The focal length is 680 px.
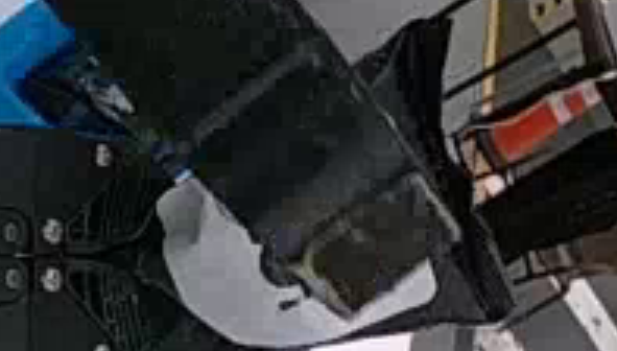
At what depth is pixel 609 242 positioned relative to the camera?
220.9 centimetres

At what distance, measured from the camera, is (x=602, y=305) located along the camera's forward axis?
455.5cm

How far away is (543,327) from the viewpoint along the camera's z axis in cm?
336.5

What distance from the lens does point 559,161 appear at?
6.407 feet

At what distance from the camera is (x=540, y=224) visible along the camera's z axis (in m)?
1.900

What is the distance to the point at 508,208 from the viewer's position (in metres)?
1.962

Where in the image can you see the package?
(227, 264)
